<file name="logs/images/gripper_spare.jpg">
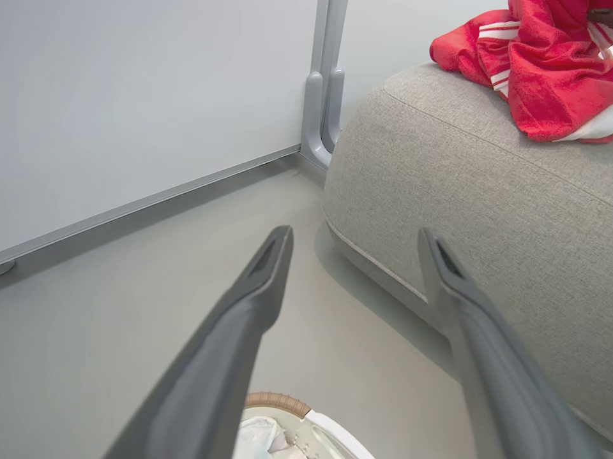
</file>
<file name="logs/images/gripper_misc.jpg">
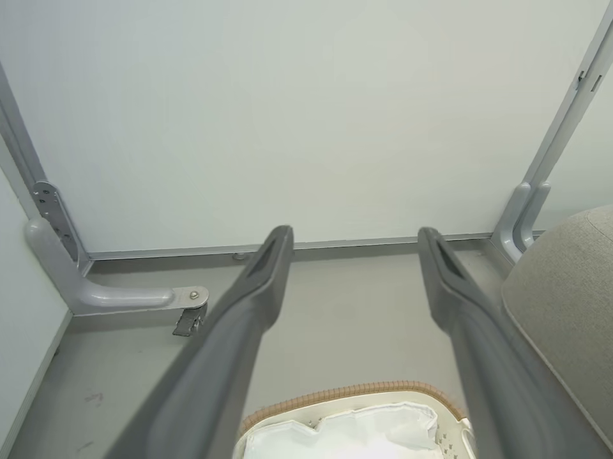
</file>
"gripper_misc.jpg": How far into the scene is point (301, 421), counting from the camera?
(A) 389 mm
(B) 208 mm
A
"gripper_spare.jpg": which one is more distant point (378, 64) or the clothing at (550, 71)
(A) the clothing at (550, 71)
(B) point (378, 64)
B
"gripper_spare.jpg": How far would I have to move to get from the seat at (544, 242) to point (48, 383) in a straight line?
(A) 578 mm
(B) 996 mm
A
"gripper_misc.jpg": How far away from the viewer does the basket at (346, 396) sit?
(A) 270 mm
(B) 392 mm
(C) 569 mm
B
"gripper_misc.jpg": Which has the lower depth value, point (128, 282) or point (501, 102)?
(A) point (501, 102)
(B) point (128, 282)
A
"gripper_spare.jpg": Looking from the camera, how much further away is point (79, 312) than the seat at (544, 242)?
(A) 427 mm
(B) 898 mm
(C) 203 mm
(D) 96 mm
C
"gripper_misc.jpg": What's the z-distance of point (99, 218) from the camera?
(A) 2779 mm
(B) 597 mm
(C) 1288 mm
B
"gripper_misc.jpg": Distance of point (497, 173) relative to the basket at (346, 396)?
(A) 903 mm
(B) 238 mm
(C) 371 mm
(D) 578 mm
D
